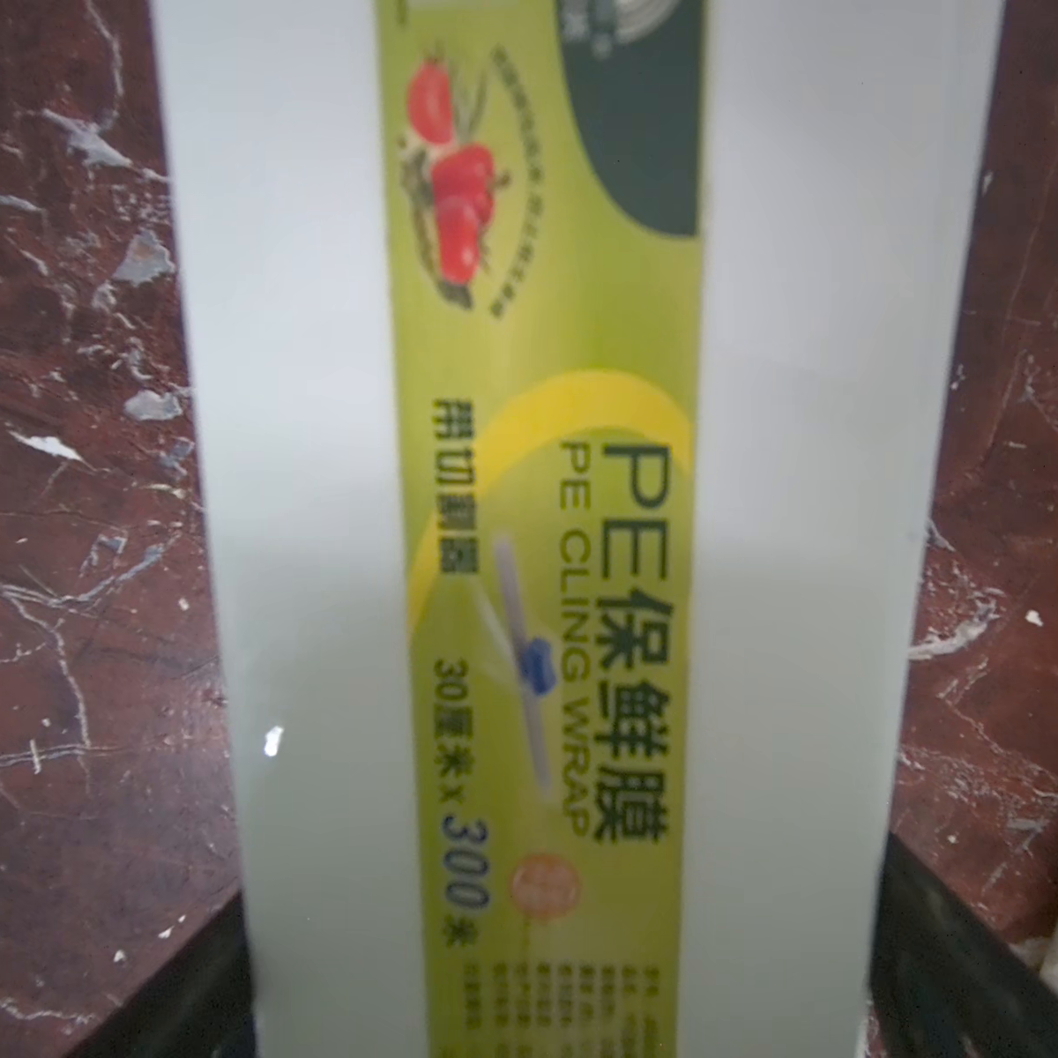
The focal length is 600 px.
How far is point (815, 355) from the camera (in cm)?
6.2
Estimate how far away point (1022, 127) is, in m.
0.148
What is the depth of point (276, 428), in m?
0.064
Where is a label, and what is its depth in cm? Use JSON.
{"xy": [541, 100], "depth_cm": 5.7}
